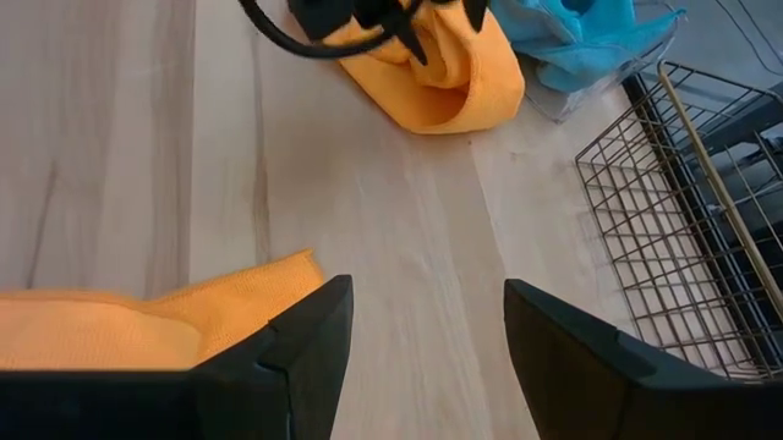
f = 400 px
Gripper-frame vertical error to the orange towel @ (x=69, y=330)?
down 40 millimetres
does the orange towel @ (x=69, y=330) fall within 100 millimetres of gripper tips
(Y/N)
N
